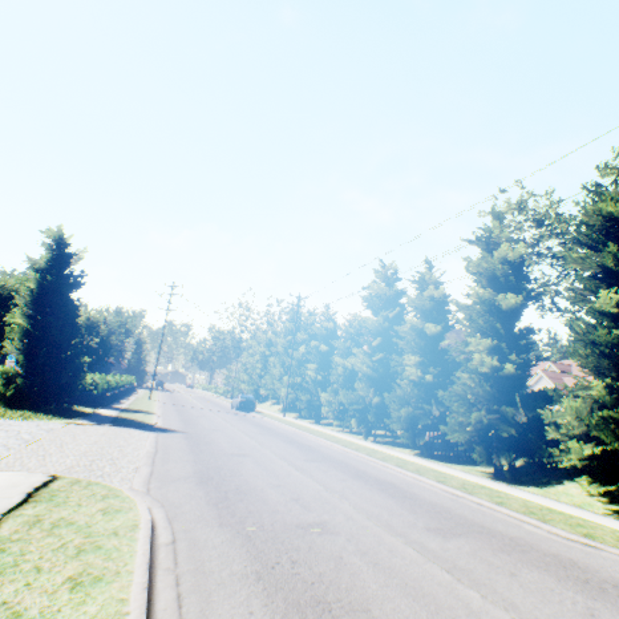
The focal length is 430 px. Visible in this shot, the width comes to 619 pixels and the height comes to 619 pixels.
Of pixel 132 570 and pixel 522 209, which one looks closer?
pixel 132 570

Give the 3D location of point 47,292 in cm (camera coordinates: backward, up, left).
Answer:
(-2364, 98, 1465)

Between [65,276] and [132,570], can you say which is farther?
[65,276]

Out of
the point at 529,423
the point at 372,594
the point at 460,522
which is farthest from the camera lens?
the point at 529,423

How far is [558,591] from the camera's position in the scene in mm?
6628

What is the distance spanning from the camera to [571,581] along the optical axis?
7.14 meters

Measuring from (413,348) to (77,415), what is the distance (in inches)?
702

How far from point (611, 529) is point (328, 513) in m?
7.10

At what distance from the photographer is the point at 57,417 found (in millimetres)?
19525

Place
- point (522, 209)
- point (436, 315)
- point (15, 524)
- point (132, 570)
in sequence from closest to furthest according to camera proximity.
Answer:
point (132, 570) < point (15, 524) < point (436, 315) < point (522, 209)

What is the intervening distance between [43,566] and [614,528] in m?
12.3

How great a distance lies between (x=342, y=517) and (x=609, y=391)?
29.6 feet

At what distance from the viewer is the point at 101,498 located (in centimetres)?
807

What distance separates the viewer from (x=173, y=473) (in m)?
11.3

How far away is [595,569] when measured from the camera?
788 cm

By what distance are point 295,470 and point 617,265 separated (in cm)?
1232

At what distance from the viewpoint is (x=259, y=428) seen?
27203 mm

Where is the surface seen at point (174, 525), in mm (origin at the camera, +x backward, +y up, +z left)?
(-7510, -3624, 2283)

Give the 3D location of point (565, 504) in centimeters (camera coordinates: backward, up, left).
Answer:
(-1345, -584, -774)

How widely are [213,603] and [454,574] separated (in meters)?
3.78

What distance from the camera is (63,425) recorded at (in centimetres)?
1769

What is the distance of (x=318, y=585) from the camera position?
5874mm

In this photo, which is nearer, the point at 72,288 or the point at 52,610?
the point at 52,610
